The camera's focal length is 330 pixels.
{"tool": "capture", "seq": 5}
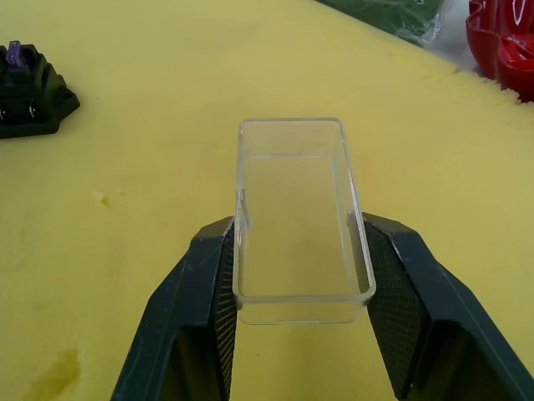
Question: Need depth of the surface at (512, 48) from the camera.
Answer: ~10.3 inches

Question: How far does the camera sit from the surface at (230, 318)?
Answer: ~2.8 inches

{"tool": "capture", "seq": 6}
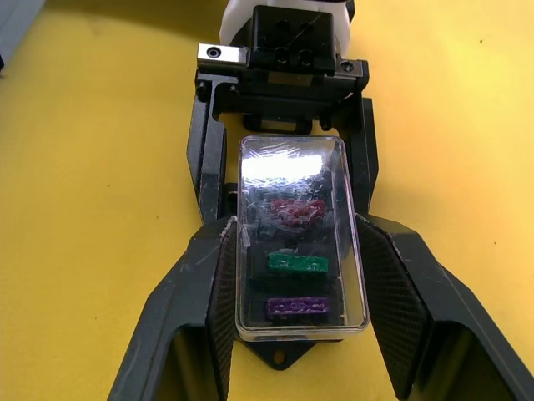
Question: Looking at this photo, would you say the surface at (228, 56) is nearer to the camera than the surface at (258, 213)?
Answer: no

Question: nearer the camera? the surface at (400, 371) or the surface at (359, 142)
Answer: the surface at (400, 371)

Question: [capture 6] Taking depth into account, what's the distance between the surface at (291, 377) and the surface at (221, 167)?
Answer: ~3.3 inches

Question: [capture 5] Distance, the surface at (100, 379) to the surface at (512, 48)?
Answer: ~13.8 inches

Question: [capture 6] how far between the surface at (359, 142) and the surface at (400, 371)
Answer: ~3.8 inches

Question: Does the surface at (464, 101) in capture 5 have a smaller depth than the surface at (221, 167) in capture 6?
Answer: no

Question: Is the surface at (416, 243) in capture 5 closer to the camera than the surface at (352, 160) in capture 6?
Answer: yes

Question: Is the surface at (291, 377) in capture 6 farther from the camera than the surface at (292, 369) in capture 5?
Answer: yes

